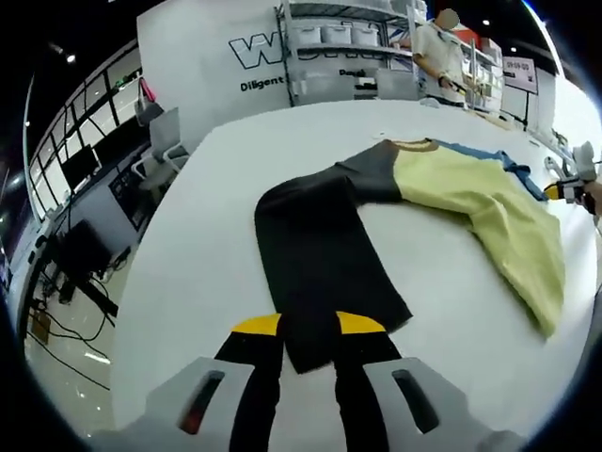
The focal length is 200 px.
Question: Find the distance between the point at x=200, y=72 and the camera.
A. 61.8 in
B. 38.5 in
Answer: A. 61.8 in

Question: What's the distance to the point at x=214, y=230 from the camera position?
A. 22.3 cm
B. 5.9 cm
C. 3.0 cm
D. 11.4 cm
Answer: A. 22.3 cm

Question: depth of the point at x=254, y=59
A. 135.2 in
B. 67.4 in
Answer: B. 67.4 in

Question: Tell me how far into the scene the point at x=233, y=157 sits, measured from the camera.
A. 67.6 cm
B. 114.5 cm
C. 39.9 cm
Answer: C. 39.9 cm

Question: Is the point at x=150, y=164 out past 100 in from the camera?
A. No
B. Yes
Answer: A. No

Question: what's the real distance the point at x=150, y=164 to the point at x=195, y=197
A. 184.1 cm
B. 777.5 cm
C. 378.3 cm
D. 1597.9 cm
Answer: A. 184.1 cm

